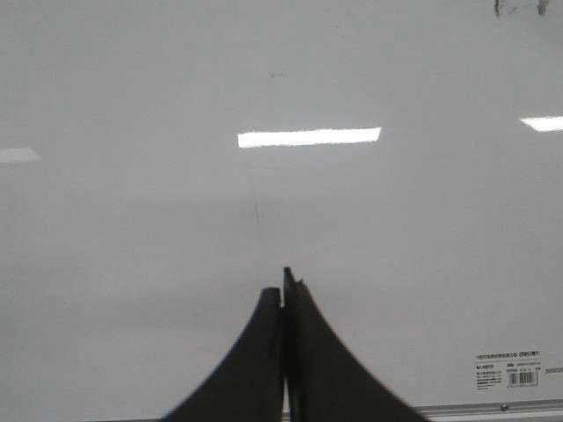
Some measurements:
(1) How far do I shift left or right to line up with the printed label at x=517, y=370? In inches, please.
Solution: 7 inches to the right.
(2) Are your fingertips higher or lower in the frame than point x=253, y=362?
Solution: Higher.
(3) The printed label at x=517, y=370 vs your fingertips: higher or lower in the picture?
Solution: Lower.
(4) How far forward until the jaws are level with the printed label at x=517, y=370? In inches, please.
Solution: Approximately 6 inches.
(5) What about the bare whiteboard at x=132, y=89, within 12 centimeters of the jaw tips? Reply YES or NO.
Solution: NO.
